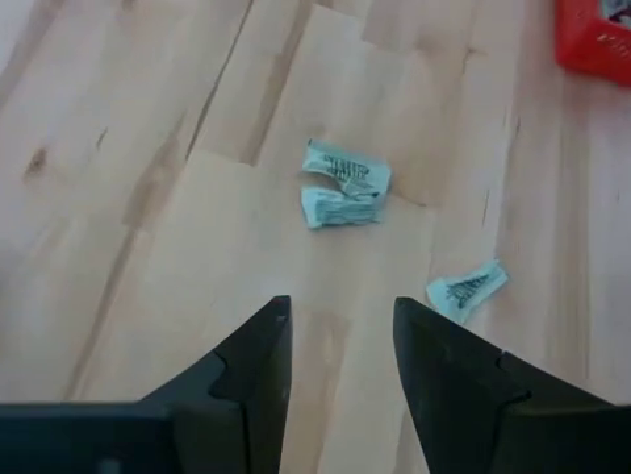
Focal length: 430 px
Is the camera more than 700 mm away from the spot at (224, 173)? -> No.
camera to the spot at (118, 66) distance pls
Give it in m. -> 0.288 m.
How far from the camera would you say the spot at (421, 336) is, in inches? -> 3.4 in.
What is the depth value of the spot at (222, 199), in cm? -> 27.4 cm.
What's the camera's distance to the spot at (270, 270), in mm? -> 266 mm.
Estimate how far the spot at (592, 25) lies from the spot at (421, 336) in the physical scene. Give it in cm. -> 35.7 cm.
